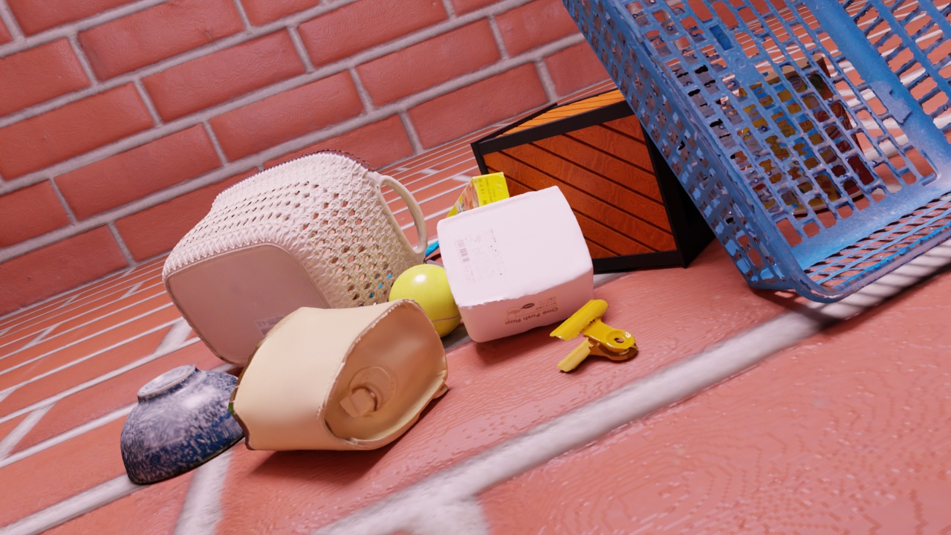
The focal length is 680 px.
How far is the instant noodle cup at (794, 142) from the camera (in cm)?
57.2
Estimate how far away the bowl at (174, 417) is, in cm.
55.7
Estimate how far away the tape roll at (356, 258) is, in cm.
83.9
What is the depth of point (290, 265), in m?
0.61
